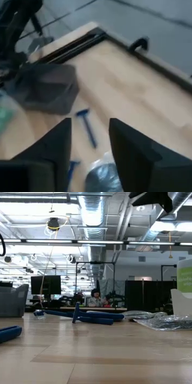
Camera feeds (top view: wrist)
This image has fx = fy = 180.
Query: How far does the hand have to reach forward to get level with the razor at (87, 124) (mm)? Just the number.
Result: 317
